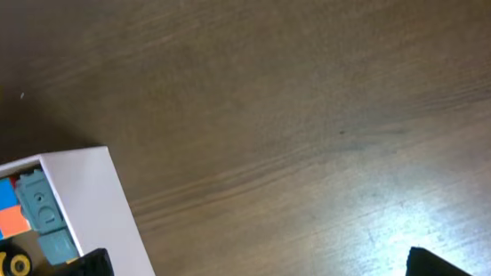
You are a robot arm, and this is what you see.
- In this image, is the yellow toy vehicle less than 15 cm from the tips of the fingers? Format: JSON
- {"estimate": false}
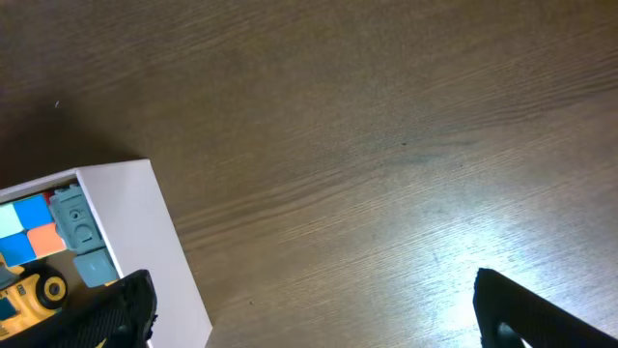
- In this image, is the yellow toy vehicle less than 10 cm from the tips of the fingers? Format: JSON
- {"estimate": false}
